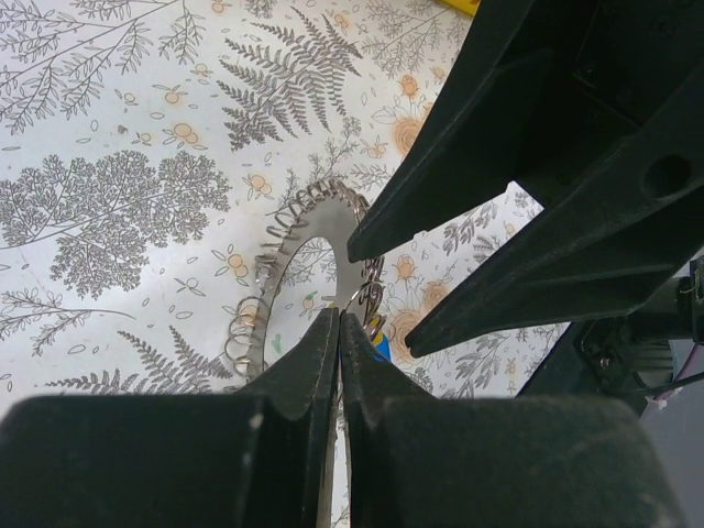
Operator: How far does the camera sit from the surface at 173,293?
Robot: 26.7cm
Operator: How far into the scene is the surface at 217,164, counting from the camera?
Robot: 29.7cm
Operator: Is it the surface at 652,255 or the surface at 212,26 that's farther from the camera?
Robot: The surface at 212,26
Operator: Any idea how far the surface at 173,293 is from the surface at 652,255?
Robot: 24.3cm
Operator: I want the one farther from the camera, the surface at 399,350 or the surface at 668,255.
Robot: The surface at 399,350
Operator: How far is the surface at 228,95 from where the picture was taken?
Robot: 31.1cm
